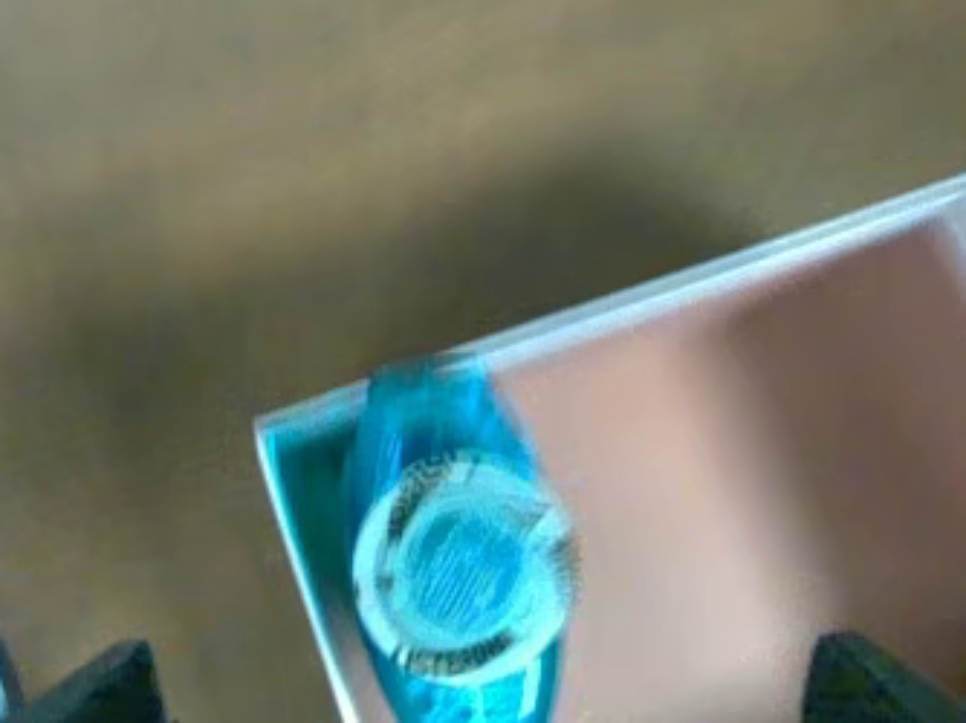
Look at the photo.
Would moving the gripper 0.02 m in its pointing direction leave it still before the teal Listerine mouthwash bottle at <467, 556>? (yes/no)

yes

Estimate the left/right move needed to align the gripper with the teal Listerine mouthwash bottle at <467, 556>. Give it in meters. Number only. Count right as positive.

-0.003

